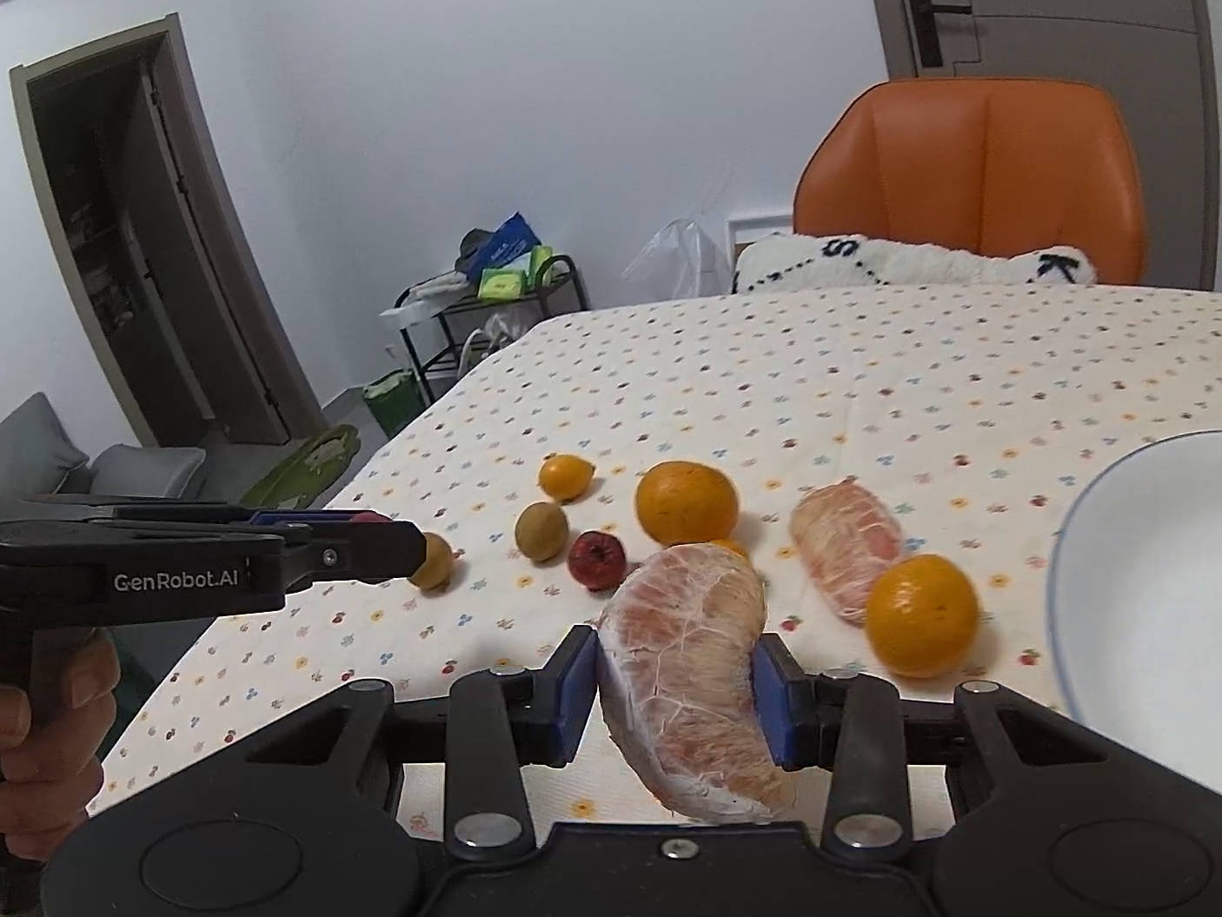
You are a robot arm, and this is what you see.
Of the small red fruit at (595,555) and the orange at (923,606), the one in front from the camera's view is the orange.
The small red fruit at (595,555) is roughly 2.5 cm across.
The peeled pomelo segment at (846,535) lies at roughly 24.2 cm from the camera.
